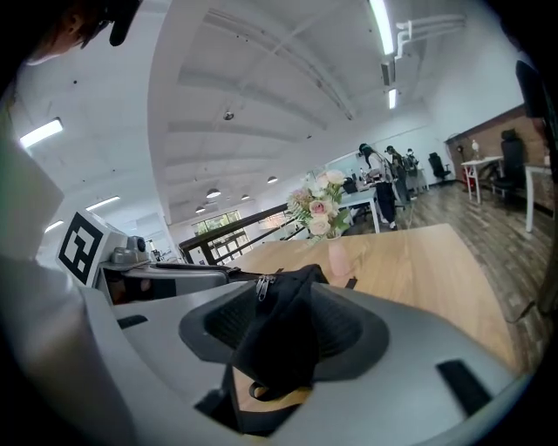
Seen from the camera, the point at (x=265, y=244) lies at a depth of 42.0 inches.
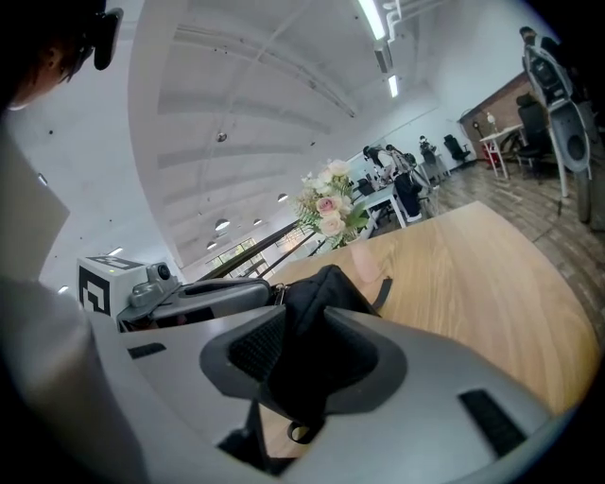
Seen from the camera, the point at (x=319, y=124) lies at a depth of 161.6 inches.
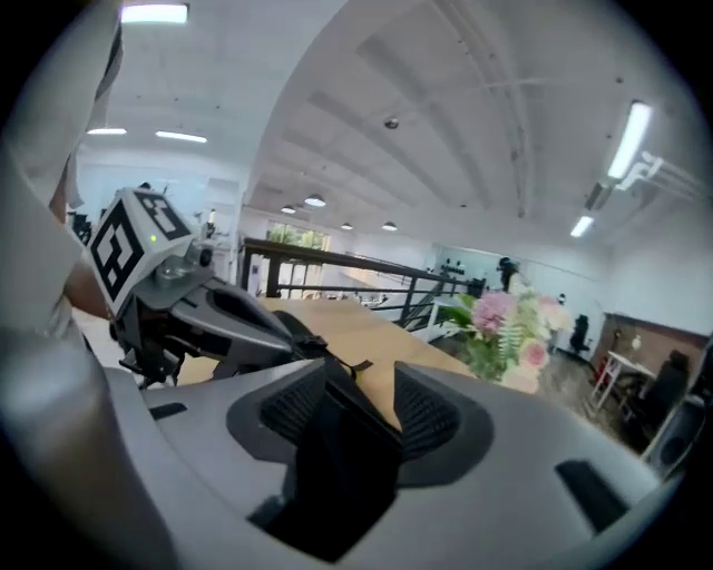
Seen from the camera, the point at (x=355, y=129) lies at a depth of 108.5 inches.
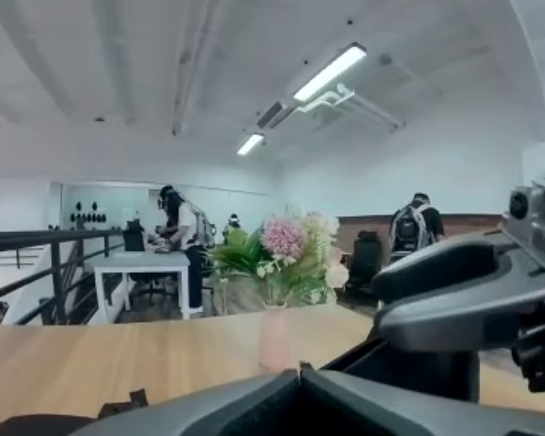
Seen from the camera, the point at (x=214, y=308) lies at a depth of 111.7 inches.
